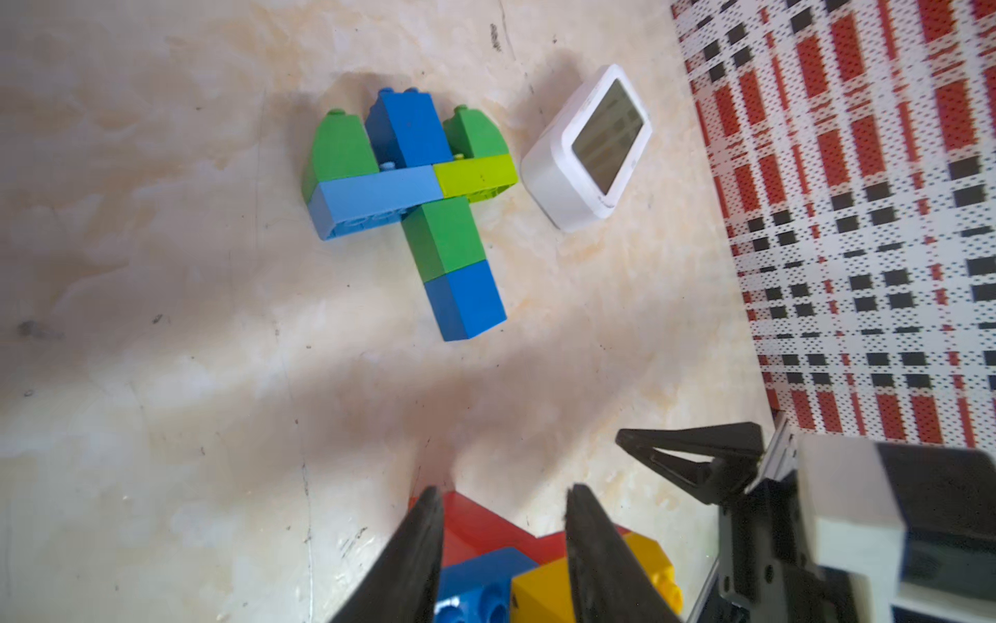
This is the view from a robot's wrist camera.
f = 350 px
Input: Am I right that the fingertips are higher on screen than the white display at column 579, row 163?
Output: no
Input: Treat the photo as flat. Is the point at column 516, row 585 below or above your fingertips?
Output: below
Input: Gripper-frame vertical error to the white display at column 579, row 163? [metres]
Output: 0.060 metres up
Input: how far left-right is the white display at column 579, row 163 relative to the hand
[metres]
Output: 0.057 metres right
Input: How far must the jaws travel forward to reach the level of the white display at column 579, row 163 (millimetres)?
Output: 217 millimetres
